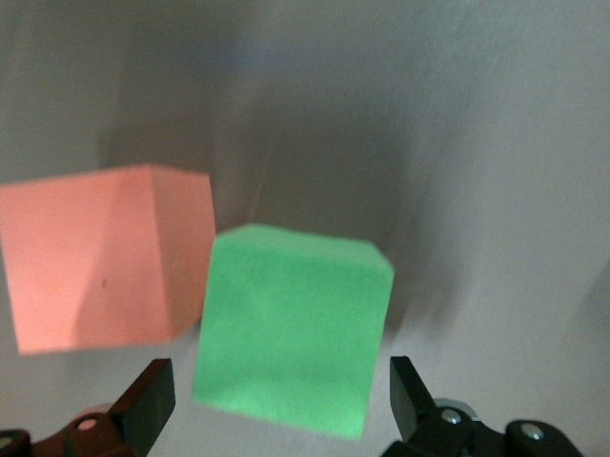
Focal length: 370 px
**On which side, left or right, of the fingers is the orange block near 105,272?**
left

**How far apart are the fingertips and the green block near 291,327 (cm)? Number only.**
5.3

